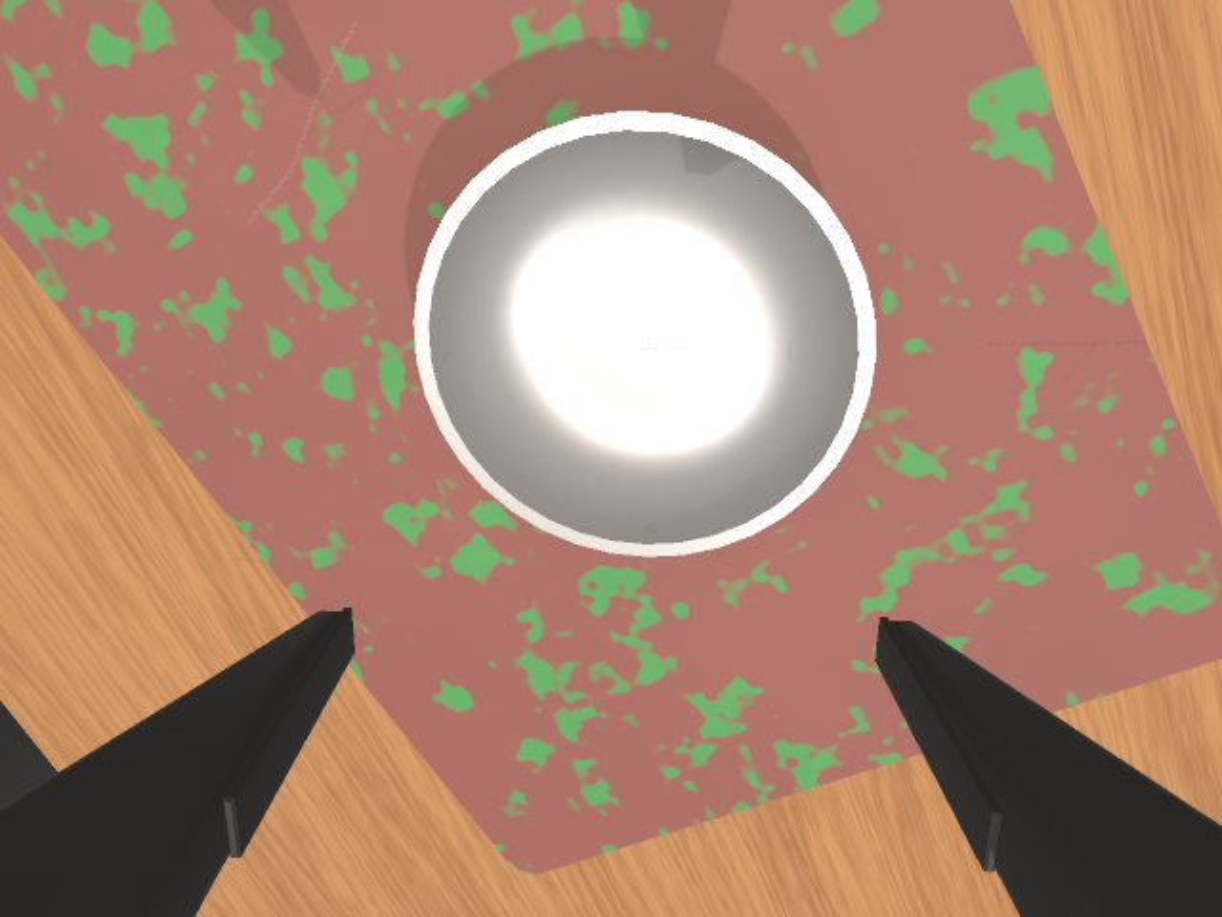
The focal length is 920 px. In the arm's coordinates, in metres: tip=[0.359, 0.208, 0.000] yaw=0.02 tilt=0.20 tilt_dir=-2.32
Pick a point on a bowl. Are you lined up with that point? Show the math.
Bowl: at (644, 333)
Spot straight below the gripper: (680, 371)
Gap right in the picture ≈ -0.008 m
Gap up in the picture ≈ 0.008 m
Picture right, in the arm's axes = (cos(yaw), sin(yaw)) = (cos(0.02), sin(0.02)) = (1.000, 0.020)
Picture up, in the arm's axes = (-sin(yaw), cos(yaw)) = (-0.020, 1.000)
Move = gap right * picture right + gap up * picture up = -0.008 * (1.000, 0.020) + 0.008 * (-0.020, 1.000) = (-0.008, 0.008) m
Target = tip + move = (0.359, 0.208) + (-0.008, 0.008) = (0.351, 0.216) m
Length of the move = sqrt((-0.008)^2 + 0.008^2) = 0.011 m
Lined up (within 0.02 m)? 0.011 < 0.02, so yes
